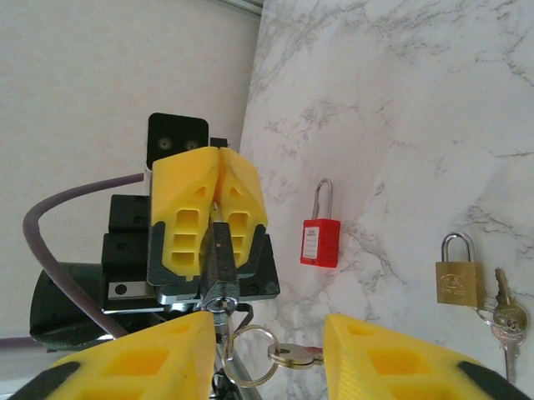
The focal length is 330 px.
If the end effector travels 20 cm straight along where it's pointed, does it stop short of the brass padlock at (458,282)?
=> no
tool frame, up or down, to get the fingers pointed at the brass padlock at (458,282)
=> Shift down.
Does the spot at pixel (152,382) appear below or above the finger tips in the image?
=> The spot at pixel (152,382) appears below the finger tips in the image.
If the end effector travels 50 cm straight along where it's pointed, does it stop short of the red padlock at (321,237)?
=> no
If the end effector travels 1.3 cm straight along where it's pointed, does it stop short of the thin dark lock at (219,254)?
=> yes
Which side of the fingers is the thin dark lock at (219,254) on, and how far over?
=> Probably 1.9 cm to the left.
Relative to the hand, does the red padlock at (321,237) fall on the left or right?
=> Right.
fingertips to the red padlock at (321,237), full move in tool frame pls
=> Move the gripper 4.8 cm to the right, 8.6 cm down and 19.6 cm forward.
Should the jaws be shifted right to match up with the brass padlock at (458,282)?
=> yes
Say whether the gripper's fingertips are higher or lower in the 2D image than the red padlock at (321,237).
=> The gripper's fingertips are lower in the 2D image.
